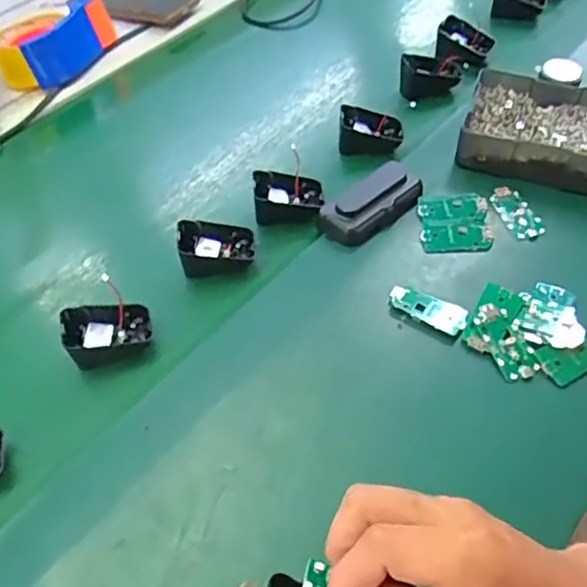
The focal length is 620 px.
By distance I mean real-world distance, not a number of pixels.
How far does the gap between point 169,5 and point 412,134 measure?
0.500 m

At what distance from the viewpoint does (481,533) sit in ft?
0.854

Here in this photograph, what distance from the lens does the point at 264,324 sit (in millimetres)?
529

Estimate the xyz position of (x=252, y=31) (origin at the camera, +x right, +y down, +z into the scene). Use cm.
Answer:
(-5.9, -38.0, 90.2)

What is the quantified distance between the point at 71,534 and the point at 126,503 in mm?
39

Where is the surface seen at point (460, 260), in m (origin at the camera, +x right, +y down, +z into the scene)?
(0.151, -0.030, 0.561)

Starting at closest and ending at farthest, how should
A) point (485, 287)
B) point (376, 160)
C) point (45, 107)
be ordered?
point (485, 287) → point (376, 160) → point (45, 107)

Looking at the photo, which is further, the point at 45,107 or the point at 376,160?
the point at 45,107

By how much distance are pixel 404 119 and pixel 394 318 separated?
0.260 m

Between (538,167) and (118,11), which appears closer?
(538,167)

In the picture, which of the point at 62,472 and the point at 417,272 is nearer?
the point at 62,472

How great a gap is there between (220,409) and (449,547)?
0.837 feet

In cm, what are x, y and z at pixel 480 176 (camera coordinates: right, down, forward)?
(19.1, -12.0, 63.4)

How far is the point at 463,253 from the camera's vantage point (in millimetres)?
563

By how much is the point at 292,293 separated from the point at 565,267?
24.0 cm

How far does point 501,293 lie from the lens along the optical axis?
518mm

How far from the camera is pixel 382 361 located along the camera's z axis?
0.501 m

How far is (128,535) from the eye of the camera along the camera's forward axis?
1.355ft

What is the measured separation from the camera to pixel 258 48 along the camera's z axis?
35.00 inches

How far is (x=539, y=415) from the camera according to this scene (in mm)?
468

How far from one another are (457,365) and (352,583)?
0.263 meters

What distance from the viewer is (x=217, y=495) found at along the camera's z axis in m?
0.433

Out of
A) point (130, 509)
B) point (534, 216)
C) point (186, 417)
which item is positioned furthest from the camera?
point (534, 216)
